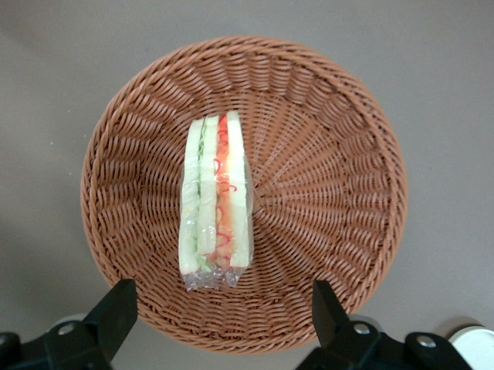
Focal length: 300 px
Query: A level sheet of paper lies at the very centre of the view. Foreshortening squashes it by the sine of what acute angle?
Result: 82 degrees
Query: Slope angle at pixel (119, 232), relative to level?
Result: 60 degrees
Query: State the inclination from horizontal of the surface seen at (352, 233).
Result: 62 degrees
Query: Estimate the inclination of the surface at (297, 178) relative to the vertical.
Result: 87 degrees
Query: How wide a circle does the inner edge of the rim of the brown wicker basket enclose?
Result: 10.7 inches
